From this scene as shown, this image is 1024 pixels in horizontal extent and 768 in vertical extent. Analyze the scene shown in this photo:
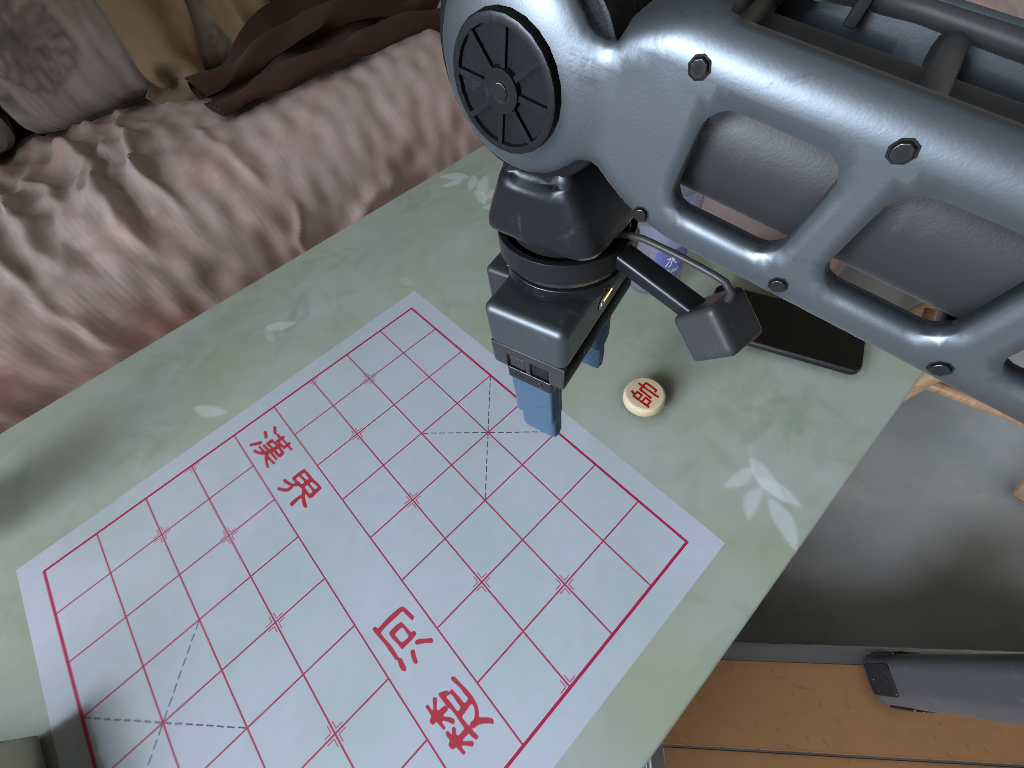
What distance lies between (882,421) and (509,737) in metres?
0.417

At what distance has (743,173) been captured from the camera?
0.412ft

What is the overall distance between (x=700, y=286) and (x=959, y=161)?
0.437m

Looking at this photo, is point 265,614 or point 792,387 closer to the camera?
point 265,614

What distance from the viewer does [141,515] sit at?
41.7cm

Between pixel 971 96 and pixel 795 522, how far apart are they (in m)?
0.337

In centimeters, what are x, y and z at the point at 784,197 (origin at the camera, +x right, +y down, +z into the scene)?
(7.9, -5.4, 12.4)

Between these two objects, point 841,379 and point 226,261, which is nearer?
point 841,379

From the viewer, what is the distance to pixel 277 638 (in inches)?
13.67

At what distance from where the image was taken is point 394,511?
0.394 meters

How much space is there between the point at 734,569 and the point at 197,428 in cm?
54.7

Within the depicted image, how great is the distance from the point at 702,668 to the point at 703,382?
0.819 ft

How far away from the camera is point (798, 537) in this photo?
34.9cm

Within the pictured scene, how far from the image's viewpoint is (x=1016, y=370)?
0.385 ft

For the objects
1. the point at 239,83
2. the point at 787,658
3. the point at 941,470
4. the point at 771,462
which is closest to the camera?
the point at 771,462

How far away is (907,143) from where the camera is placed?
0.304 feet

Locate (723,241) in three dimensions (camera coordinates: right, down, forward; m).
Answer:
(0.067, -0.045, 0.136)

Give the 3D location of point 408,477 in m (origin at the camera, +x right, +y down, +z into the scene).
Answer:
(-0.100, 0.090, 0.411)

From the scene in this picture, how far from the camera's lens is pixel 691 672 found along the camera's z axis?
30.9 cm

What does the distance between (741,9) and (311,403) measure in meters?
0.470

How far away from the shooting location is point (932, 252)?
11.2 centimetres

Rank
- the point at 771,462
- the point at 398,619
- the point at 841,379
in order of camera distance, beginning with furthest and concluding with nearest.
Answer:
the point at 841,379, the point at 771,462, the point at 398,619

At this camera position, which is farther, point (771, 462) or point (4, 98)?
point (4, 98)
